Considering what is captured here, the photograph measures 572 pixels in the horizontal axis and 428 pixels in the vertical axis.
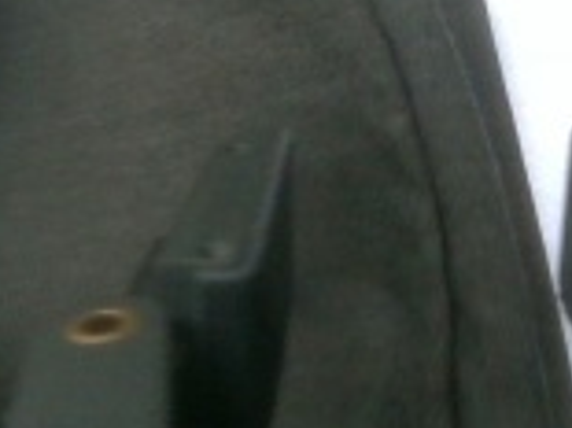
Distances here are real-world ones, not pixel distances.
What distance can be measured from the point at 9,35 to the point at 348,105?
0.078 meters

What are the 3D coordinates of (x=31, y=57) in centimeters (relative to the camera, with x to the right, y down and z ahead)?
(-5.5, -3.4, 17.7)

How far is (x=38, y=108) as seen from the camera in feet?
0.576

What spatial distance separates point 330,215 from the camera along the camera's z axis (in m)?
0.157

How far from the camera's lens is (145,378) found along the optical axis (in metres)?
0.067

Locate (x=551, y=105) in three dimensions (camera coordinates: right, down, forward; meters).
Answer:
(0.058, -0.024, 0.170)

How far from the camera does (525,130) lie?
0.561 feet

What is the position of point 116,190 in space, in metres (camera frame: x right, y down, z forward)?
(-0.035, -0.005, 0.170)

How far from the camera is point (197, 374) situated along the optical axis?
3.02 inches

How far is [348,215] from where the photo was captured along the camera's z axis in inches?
6.15

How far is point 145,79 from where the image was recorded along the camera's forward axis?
170mm

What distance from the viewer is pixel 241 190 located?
8.9cm

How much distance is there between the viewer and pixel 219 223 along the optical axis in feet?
0.272
